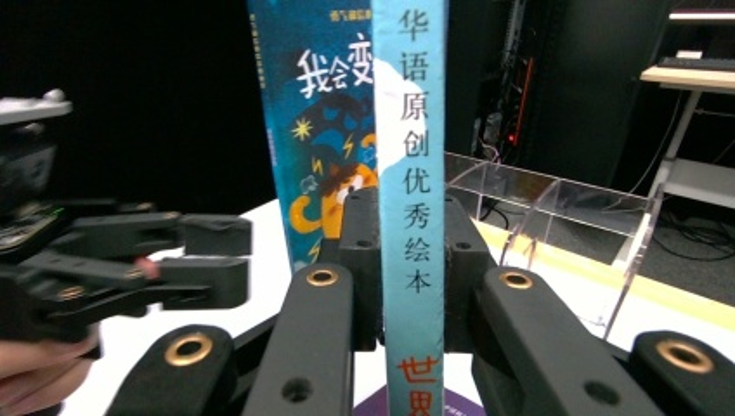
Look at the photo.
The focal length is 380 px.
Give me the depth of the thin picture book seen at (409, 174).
6.8cm

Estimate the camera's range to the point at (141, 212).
21.4cm

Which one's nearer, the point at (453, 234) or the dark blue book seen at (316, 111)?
the point at (453, 234)

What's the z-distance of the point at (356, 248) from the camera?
8.0cm

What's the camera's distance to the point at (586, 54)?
151.9cm

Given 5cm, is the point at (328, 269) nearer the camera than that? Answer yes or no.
no

